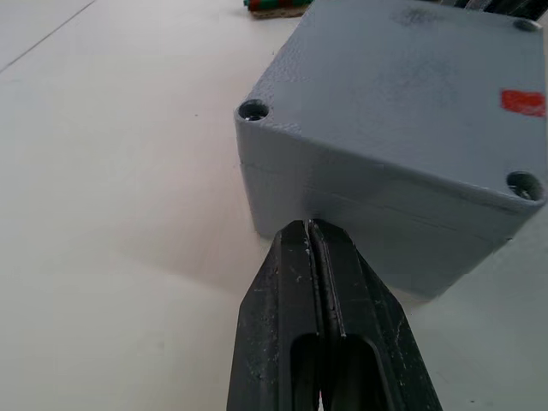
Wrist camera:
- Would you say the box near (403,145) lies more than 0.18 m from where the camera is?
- No
